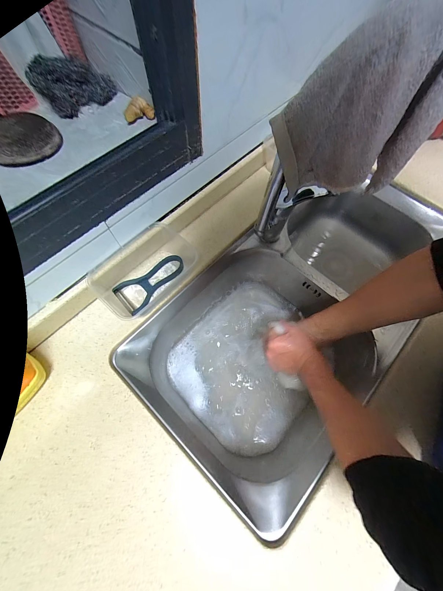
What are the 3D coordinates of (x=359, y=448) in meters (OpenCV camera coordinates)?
(0.196, 0.217, 0.330)

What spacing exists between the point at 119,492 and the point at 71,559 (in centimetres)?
8.5

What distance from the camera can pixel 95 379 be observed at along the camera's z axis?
1.234 ft

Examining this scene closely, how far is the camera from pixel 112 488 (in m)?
0.325

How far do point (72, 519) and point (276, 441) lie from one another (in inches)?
14.35

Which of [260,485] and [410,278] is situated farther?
[260,485]

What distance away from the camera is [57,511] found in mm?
315

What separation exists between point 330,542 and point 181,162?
0.586m

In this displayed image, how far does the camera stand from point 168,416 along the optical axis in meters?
0.384

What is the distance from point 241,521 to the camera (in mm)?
317

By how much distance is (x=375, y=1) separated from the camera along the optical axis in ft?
1.572

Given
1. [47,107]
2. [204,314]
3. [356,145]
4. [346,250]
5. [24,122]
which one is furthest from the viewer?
[346,250]

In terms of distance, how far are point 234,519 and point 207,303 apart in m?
0.385

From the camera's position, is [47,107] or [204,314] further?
[204,314]

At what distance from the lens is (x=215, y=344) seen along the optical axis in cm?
56.8

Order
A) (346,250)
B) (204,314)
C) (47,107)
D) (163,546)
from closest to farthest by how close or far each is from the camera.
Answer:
(163,546)
(47,107)
(204,314)
(346,250)

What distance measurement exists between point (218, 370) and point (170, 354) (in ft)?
0.398

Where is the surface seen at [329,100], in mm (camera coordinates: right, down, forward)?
(108, -195, 232)

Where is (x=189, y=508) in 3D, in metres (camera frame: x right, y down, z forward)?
(-0.044, 0.292, 0.320)

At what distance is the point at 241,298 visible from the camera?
624 mm

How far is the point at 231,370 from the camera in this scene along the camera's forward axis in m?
0.550

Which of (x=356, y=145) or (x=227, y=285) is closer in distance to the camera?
(x=356, y=145)

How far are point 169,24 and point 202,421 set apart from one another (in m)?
0.588
